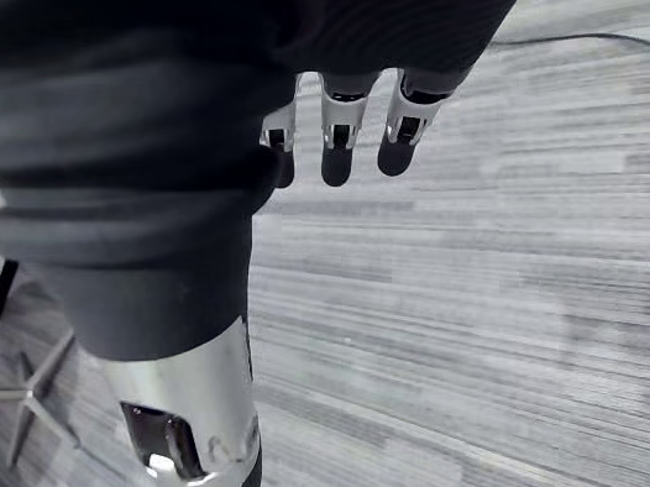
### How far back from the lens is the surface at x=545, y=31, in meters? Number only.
0.643

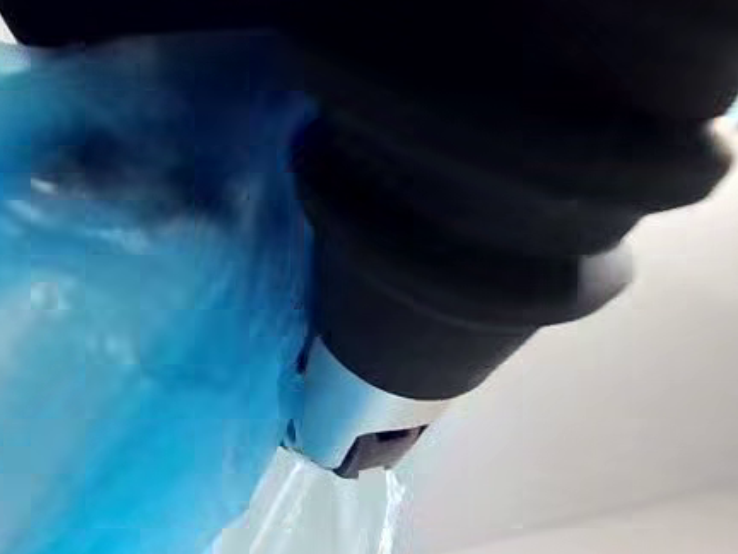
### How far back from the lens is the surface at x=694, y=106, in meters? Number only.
0.103

